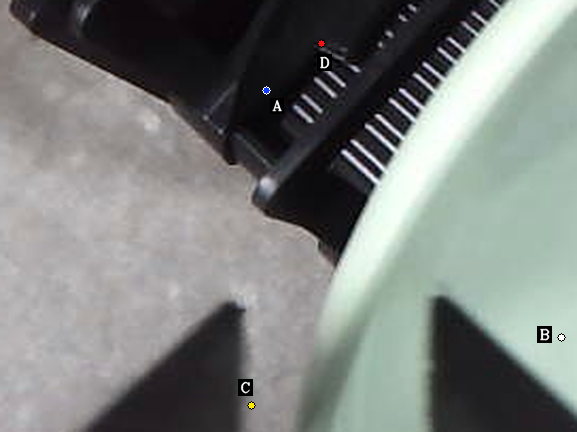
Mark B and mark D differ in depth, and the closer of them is mark B.
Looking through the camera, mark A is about 25.1 cm away.
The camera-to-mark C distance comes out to 27.1 cm.
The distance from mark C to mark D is 10.1 cm.
